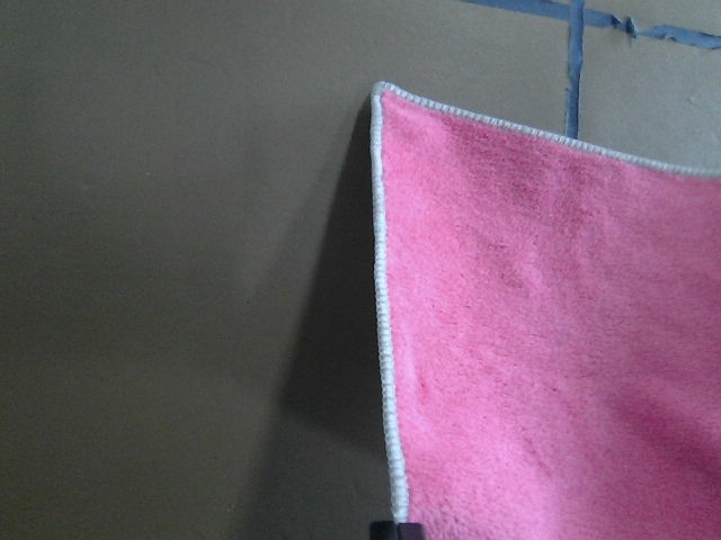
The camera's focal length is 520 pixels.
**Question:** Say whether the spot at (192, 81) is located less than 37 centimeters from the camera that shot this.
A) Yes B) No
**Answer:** A) Yes

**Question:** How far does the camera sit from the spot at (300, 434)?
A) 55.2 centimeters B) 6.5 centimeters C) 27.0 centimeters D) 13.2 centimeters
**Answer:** C) 27.0 centimeters

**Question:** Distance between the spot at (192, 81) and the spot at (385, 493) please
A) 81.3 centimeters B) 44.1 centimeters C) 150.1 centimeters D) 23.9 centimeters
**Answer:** D) 23.9 centimeters

